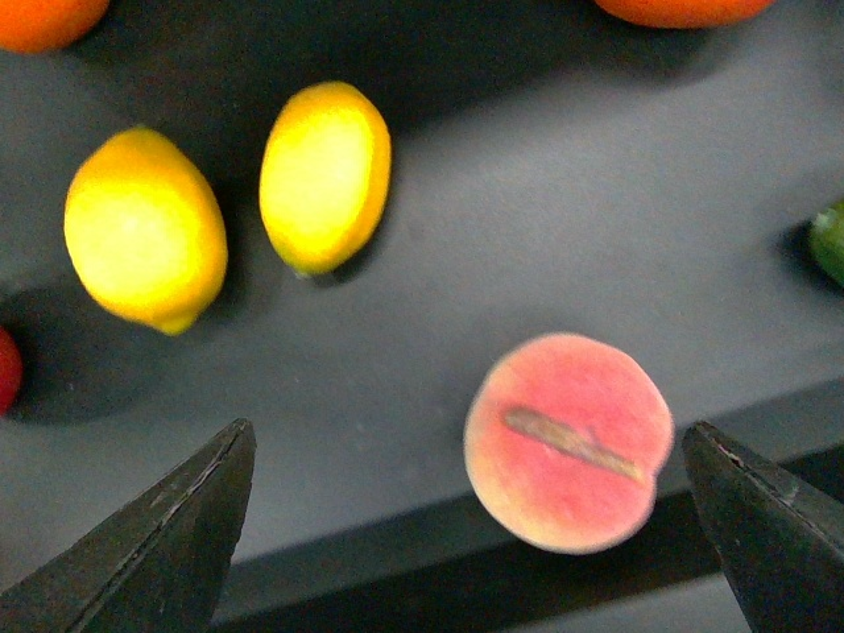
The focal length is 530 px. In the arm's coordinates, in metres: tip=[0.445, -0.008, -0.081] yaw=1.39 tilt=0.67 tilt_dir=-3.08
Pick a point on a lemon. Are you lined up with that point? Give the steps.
Lemon: pixel (145, 234)
Going straight down, the gripper lands at: (489, 413)
Gap right in the picture ≈ -0.145 m
Gap up in the picture ≈ 0.072 m
Picture right, in the arm's axes = (cos(yaw), sin(yaw)) = (cos(1.39), sin(1.39)) = (0.180, 0.984)
Picture up, in the arm's axes = (-sin(yaw), cos(yaw)) = (-0.984, 0.180)
Move = gap right × picture right + gap up × picture up = -0.145 × (0.180, 0.984) + 0.072 × (-0.984, 0.180) = (-0.097, -0.130) m
New position = tip + move = (0.445, -0.008) + (-0.097, -0.130) = (0.348, -0.138) m
Length of the move = √((-0.097)² + (-0.130)²) = 0.162 m
Lined up (within 0.02 m)? 0.162 ≥ 0.02, so no
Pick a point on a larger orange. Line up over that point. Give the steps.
Larger orange: pixel (33, 25)
Going straight down, the gripper lands at: (489, 413)
Gap right in the picture ≈ -0.213 m
Gap up in the picture ≈ 0.174 m
Picture right, in the arm's axes = (cos(yaw), sin(yaw)) = (cos(1.39), sin(1.39)) = (0.180, 0.984)
Picture up, in the arm's axes = (-sin(yaw), cos(yaw)) = (-0.984, 0.180)
Move = gap right × picture right + gap up × picture up = -0.213 × (0.180, 0.984) + 0.174 × (-0.984, 0.180) = (-0.210, -0.178) m
New position = tip + move = (0.445, -0.008) + (-0.210, -0.178) = (0.235, -0.186) m
Length of the move = √((-0.210)² + (-0.178)²) = 0.275 m
Lined up before the move (within 0.02 m)? 0.275 ≥ 0.02, so no
